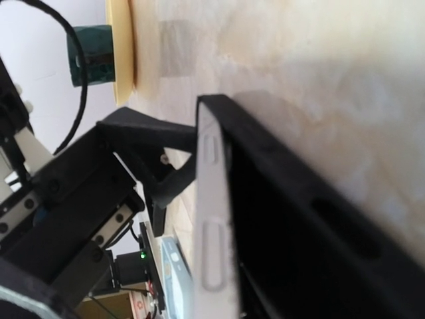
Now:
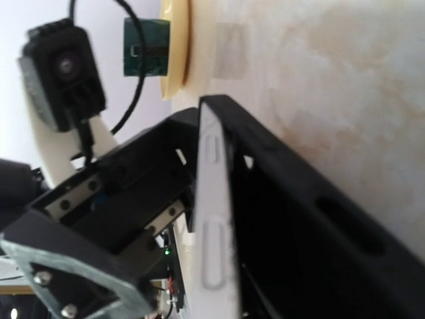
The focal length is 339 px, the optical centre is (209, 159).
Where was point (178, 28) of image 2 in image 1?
[120, 32]
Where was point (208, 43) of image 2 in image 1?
[149, 45]
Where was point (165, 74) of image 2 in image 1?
[114, 79]
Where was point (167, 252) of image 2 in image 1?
[142, 256]
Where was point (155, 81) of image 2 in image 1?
[110, 86]
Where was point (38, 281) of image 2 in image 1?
out of view
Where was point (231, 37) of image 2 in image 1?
[166, 38]
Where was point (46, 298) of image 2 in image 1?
out of view
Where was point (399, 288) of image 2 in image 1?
on the gripper
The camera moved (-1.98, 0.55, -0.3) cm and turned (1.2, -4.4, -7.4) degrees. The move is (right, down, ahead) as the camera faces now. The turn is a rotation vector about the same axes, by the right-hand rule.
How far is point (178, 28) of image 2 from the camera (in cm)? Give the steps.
Match in image 1: (120, 32)
Lens distortion: too large to triangulate
Estimated depth: about 42.0 cm
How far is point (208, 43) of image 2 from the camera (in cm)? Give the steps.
Match in image 1: (149, 45)
Lens distortion: too large to triangulate
Estimated depth: about 34.0 cm
